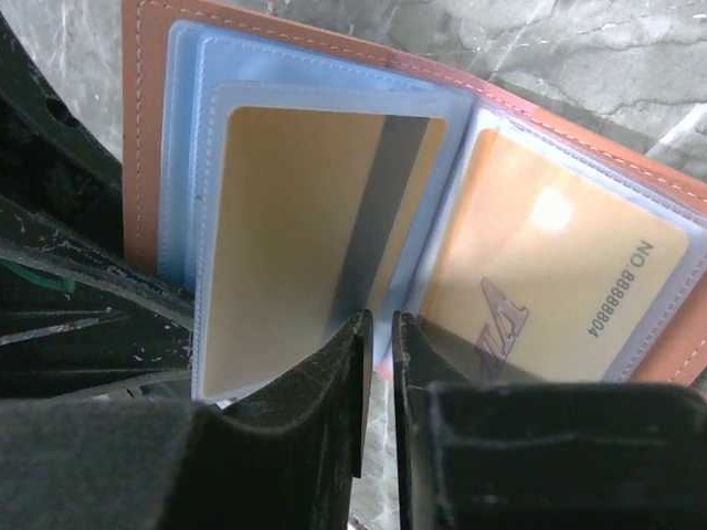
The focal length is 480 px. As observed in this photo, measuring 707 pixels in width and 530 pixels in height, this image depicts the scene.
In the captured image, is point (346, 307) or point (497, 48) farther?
point (346, 307)

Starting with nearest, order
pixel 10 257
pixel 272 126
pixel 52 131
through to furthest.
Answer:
pixel 272 126, pixel 10 257, pixel 52 131

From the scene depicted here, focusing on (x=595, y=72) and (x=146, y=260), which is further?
(x=146, y=260)

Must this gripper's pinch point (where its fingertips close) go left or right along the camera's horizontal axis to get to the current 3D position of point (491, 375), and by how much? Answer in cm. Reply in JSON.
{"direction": "right", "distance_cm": 2.9}

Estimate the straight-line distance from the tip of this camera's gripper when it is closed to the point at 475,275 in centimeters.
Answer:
3.7

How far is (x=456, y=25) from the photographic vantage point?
11.9cm

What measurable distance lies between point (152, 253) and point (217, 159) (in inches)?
1.89

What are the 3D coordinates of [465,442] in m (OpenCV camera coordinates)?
(0.008, 0.012, 0.032)

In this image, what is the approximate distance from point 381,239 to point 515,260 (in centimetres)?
3.5

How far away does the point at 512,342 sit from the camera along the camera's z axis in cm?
12.2

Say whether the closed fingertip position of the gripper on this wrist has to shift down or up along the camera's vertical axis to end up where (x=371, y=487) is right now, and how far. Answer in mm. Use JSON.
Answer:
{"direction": "down", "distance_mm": 74}

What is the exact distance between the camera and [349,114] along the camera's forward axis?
0.097 meters

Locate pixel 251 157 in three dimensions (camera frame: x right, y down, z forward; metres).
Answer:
(-0.019, -0.020, 0.090)

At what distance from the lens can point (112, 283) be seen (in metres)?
0.118

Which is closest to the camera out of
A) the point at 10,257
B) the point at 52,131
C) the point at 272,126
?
the point at 272,126

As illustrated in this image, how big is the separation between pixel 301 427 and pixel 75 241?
0.086 m

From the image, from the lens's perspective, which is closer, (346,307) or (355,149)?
(355,149)

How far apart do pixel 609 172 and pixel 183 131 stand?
0.091 m

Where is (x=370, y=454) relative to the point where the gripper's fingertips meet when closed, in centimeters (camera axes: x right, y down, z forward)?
(-0.2, 5.8, 4.3)

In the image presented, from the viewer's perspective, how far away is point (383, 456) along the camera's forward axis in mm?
187

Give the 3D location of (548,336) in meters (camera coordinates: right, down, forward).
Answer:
(0.048, 0.018, 0.114)

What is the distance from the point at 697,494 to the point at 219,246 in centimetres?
8.8

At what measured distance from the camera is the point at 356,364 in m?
0.125

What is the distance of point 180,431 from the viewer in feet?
0.121

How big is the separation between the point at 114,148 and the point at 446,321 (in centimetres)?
23.5

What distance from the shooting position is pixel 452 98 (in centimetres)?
10.9

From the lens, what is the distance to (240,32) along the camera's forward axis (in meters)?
0.098
